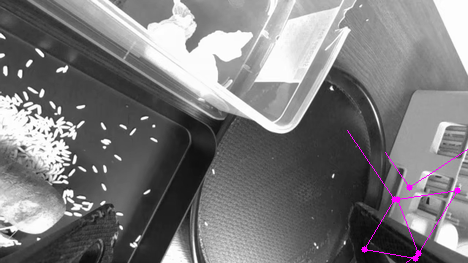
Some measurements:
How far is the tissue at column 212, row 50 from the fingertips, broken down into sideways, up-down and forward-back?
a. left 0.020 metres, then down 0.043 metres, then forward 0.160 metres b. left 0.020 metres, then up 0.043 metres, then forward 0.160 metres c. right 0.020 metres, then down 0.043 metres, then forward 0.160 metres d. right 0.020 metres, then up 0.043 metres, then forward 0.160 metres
b
